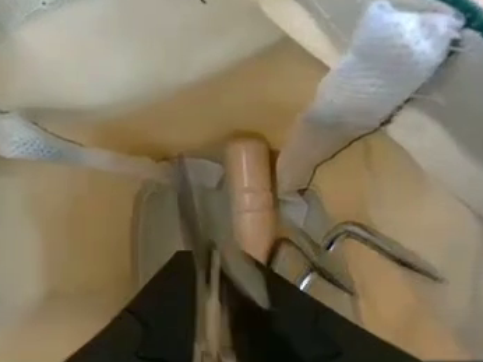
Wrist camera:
* **Image vertical correction to aim the fingers at the gardening bag at <80, 186>:** Up.
* **the gardening bag at <80, 186> left or right of hand:** Left.
* **the gardening bag at <80, 186> approach-axis distance ahead of gripper:** 15 millimetres.
